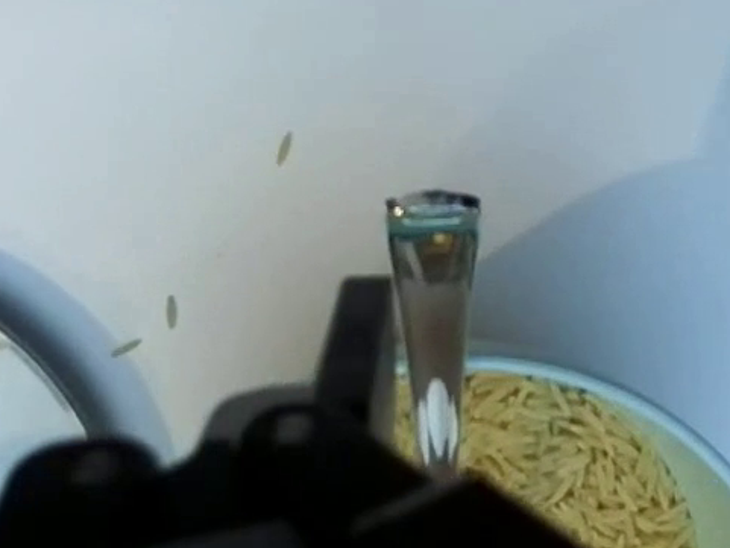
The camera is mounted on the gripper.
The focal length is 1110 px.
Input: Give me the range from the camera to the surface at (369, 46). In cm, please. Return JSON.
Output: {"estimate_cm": 28.3}
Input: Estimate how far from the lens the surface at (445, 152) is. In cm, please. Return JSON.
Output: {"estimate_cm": 28.9}
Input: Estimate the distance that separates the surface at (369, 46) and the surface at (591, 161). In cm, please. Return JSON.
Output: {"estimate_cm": 6.5}
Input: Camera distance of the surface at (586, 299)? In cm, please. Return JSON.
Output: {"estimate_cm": 29.7}
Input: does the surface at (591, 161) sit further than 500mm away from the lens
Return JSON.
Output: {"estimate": false}
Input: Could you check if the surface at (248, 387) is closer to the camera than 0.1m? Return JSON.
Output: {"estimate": false}
